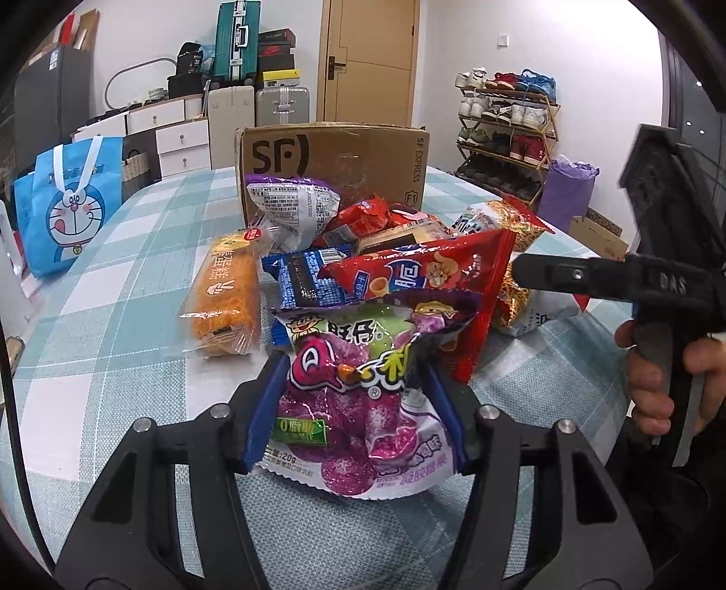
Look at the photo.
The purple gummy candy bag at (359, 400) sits 10.5 cm from the camera.
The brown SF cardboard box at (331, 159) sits 30.1 cm from the camera.
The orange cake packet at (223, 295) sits 16.7 cm from the camera.
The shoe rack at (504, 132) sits 177.8 cm from the camera.
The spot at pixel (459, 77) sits 175.3 cm from the camera.
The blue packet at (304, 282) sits 20.2 cm from the camera.
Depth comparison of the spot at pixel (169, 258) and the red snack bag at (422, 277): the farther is the spot at pixel (169, 258).
